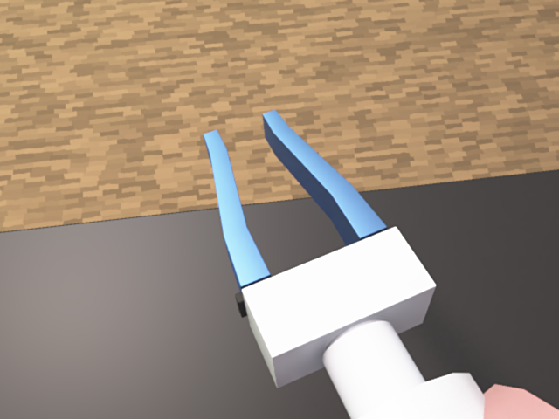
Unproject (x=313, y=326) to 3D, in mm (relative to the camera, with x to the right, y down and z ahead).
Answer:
(17, 58, 277)

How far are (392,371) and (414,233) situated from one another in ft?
1.064

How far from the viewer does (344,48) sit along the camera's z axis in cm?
158.9

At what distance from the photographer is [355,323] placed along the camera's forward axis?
0.921 ft

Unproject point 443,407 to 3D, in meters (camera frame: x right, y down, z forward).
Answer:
(0.068, 0.083, 0.236)

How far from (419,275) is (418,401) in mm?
73

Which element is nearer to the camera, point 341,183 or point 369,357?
point 369,357

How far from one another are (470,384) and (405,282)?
58 millimetres

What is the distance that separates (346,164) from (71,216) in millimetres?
695

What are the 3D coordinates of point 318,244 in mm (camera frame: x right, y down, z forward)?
(39, 36, 567)

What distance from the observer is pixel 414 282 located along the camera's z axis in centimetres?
28.9

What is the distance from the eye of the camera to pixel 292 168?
1.224ft

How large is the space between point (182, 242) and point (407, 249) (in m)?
0.311

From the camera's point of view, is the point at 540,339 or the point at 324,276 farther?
the point at 540,339

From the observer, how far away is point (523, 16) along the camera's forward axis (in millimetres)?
1650

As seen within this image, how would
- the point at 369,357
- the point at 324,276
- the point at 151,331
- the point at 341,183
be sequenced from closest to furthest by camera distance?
the point at 369,357 → the point at 324,276 → the point at 341,183 → the point at 151,331

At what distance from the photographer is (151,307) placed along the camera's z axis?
538 millimetres

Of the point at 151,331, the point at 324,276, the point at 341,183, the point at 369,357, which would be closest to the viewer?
the point at 369,357

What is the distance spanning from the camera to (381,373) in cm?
26.4

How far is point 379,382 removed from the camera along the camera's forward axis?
10.33 inches

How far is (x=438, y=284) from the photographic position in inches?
21.79

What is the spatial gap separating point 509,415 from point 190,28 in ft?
5.044

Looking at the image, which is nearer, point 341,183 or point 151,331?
point 341,183
